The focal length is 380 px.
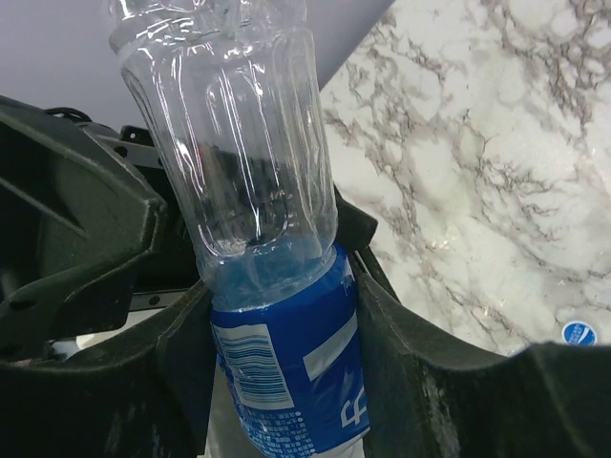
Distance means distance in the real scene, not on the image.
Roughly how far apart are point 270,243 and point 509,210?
15.99 inches

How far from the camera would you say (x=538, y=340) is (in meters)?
0.393

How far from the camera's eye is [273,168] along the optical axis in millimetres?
106

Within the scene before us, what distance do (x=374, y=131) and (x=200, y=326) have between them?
0.539 meters

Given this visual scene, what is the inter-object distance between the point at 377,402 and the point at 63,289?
10.9 cm

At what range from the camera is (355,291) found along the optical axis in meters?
0.125

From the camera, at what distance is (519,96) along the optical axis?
1.452 ft

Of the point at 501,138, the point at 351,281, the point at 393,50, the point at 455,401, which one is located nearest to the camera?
the point at 455,401

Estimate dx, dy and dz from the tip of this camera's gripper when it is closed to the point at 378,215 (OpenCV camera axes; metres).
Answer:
(0.110, -0.044, 0.410)

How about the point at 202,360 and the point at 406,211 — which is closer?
the point at 202,360

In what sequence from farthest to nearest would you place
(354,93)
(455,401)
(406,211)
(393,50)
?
(354,93), (393,50), (406,211), (455,401)

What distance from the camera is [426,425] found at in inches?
2.25

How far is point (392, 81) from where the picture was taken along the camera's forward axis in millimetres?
575

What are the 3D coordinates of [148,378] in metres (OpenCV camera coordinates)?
(-0.029, 0.026, 0.067)

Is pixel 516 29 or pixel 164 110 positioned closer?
pixel 164 110

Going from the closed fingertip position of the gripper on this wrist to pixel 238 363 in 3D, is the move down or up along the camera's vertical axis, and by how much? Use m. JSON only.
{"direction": "down", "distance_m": 0.021}

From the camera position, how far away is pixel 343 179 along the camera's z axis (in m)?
0.616

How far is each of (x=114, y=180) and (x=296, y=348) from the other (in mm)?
67

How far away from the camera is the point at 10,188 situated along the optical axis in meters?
0.120

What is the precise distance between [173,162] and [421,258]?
444 millimetres

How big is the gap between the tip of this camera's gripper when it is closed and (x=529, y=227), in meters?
0.368

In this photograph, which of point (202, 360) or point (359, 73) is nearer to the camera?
point (202, 360)

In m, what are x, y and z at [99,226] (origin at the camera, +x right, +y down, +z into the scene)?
(-0.057, -0.001, 0.101)

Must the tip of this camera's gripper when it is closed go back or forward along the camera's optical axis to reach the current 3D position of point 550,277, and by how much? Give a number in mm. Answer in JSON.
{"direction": "forward", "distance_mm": 245}

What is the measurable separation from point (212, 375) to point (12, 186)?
8.9cm

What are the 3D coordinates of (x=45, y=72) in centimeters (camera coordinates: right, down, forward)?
(-37.0, -22.4, 52.0)

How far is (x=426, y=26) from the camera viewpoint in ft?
1.799
